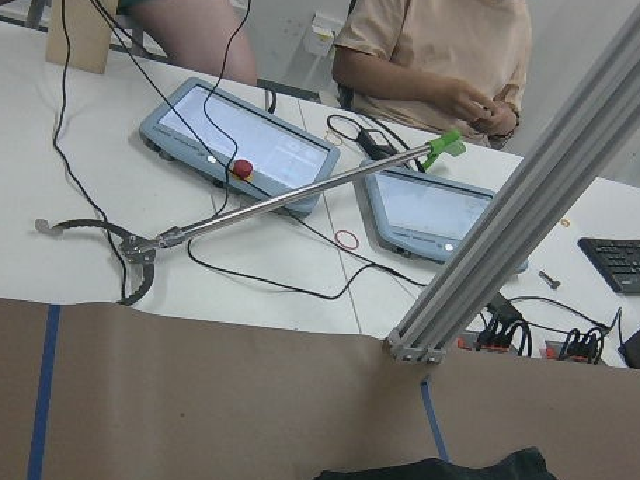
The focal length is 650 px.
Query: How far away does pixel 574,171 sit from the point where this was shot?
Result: I'd say 57.4 centimetres.
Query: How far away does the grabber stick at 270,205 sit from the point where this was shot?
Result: I'd say 96.6 centimetres.
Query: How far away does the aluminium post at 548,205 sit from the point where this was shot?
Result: I'd say 60.0 centimetres.
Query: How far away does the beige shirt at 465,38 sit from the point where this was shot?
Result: I'd say 163.8 centimetres.
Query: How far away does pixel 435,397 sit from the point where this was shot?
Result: I'd say 73.4 centimetres.
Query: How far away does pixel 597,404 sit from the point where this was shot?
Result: I'd say 83.7 centimetres.
